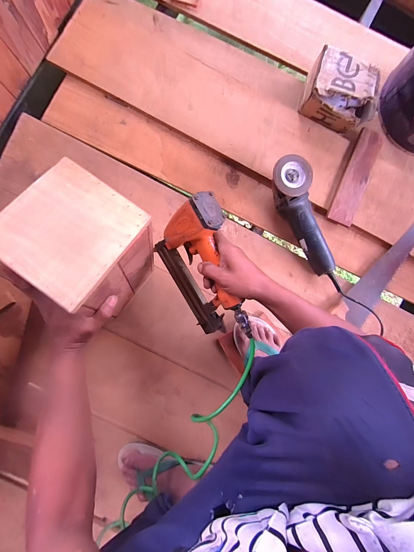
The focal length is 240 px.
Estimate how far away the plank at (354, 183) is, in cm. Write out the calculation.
Edge pixels: (374, 130), (337, 223)
Actual size ≈ 25.7 cm
Apparent size = √((374 − 337)² + (223 − 130)²) = 100 px
Depth = focal length × actual size / apparent size = 240 × 25.7 / 100 = 61.7 cm
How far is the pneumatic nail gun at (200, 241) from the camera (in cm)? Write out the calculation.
Edge pixels: (191, 196), (223, 332)
Actual size ≈ 26.1 cm
Apparent size = √((223 − 191)² + (332 − 196)²) = 140 px
Depth = focal length × actual size / apparent size = 240 × 26.1 / 140 = 44.7 cm
